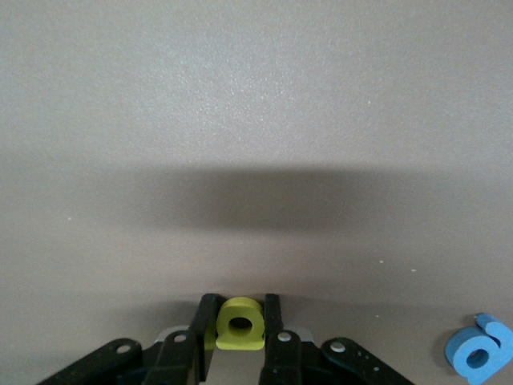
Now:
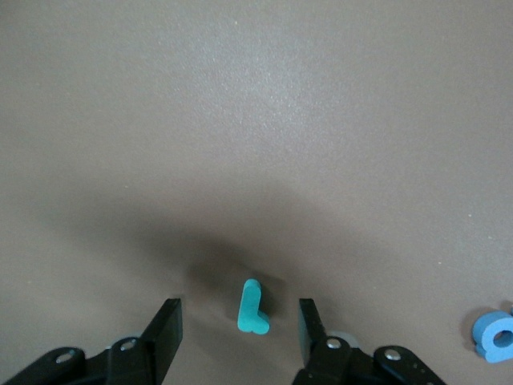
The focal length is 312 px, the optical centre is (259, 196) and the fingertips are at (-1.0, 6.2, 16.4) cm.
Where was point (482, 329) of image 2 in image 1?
[454, 348]
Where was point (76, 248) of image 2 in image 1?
out of view
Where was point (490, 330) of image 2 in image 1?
[462, 350]
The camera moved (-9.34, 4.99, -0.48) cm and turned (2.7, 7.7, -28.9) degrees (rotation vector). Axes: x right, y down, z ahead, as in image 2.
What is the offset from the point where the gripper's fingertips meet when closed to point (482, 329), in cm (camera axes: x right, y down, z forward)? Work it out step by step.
In image 1: (454, 348)
Lens distortion: small
Without the rotation = (454, 348) rotated by (-2.7, -7.7, 28.9) degrees = (310, 422)
Disparity in x = 310 - 482 = -172 px
Pixels from centre = 310 - 259 = 51 px
Depth = (focal length * move right - pixels from centre * move ahead) / disparity = (312 * (-9.34) - 51 * (-0.48)) / (-172) = (-2914.08 - (-24.48)) / (-172) = -2889.6 / (-172) = 16.8 cm
Right of the camera: about 12.2 cm
Down from the camera: about 7.3 cm
From the fingertips = (right, down, depth) - fingertips = (12.2, 7.3, 16.8) - (-1.0, 6.2, 16.4) = (13.2, 1.1, 0.4) cm
Between the fingers? no
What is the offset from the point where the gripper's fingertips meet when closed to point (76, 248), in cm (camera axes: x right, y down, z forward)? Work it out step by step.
In image 1: out of view, so can't triangulate
Estimated depth: about 15.7 cm
Right of the camera = (x - centre x) * depth / focal length = (76 - 259) * 15.7 / 312 = -9.2 cm
Down from the camera = (y - centre y) * depth / focal length = (248 - 196) * 15.7 / 312 = 2.6 cm
From the fingertips = (right, down, depth) - fingertips = (-9.2, 2.6, 15.7) - (-1.0, 6.2, 16.4) = (-8.2, -3.6, -0.7) cm
Between the fingers? no
